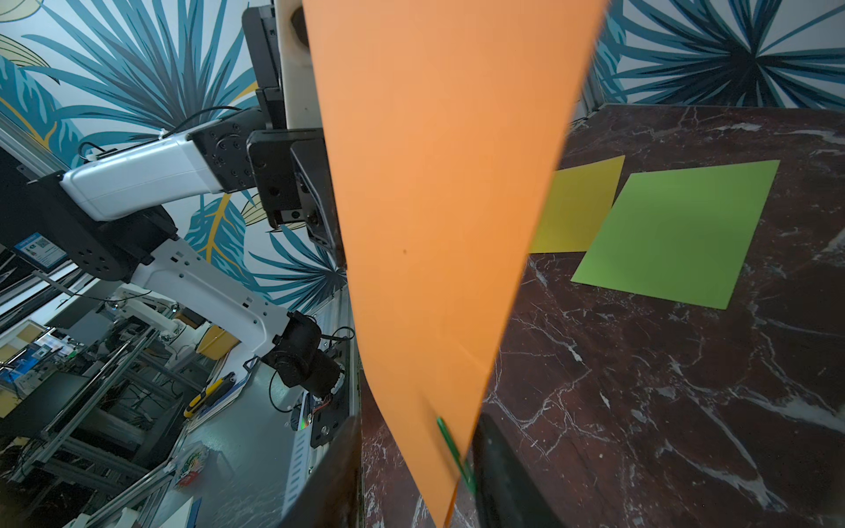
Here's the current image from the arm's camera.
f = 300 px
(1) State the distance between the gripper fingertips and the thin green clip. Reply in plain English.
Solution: Straight-line range from the fingertips to the thin green clip: 0.8 inches.
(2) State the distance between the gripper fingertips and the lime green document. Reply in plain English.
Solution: Straight-line range from the fingertips to the lime green document: 16.3 inches.
